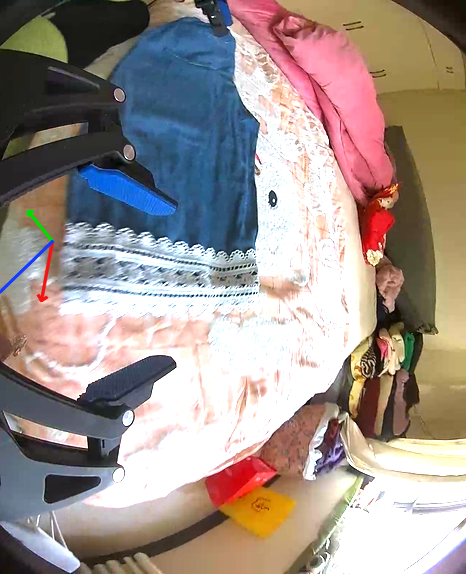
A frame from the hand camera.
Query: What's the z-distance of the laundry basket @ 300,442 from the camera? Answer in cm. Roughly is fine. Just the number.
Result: 101
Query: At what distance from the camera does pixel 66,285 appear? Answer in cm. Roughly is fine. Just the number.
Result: 13
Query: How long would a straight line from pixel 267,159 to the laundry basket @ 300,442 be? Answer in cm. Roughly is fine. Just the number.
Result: 138
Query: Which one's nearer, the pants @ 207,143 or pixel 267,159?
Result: pants @ 207,143
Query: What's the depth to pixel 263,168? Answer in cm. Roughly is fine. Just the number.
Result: 33
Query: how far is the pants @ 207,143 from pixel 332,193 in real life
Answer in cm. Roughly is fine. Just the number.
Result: 52
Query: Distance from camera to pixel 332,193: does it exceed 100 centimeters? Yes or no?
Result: No.
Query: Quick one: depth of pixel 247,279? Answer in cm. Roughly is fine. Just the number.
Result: 25
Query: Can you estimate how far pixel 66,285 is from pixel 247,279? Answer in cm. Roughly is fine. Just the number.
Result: 18
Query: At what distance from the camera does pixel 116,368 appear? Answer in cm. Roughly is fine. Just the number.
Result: 17
